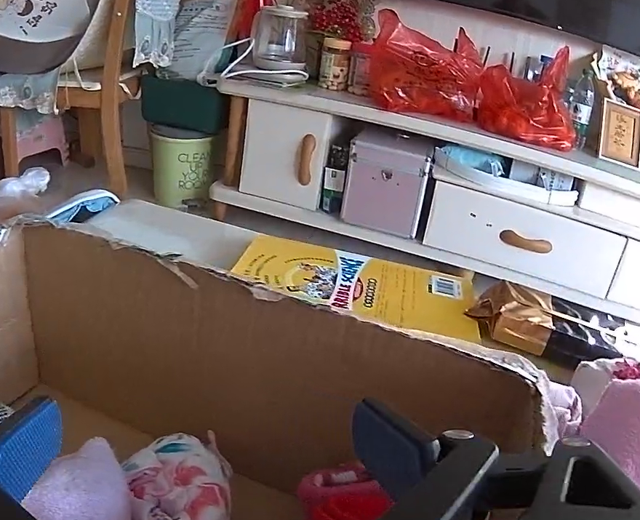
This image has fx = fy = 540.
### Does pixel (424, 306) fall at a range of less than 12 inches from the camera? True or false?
false

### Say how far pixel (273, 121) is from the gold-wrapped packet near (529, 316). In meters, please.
1.140

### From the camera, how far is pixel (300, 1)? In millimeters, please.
1570

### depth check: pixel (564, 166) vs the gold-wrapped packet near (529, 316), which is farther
pixel (564, 166)

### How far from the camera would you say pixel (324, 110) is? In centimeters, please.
142.1

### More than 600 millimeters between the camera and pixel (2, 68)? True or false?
true

